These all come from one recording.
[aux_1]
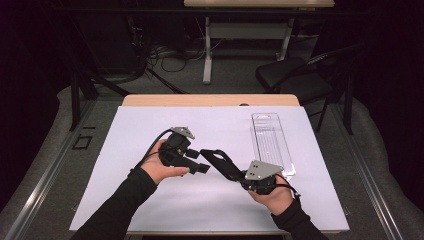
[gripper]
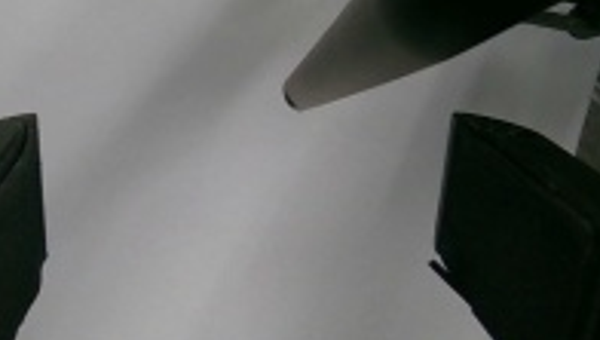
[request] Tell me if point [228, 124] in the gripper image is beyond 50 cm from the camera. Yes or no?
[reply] no
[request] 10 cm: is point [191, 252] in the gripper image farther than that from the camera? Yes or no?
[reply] yes
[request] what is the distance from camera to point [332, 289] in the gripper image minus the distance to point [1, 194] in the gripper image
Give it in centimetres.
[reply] ~17.5 cm
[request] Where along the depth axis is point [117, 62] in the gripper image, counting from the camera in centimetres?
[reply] ~25.1 cm
